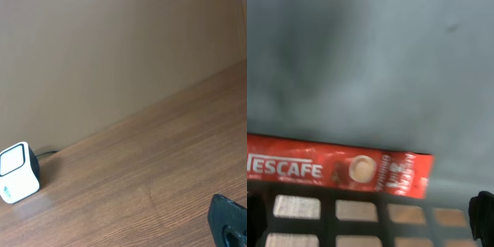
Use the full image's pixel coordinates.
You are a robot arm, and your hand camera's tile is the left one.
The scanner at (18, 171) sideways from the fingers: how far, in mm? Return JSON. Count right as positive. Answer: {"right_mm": -186}
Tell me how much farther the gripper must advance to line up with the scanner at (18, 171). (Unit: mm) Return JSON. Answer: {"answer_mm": 328}
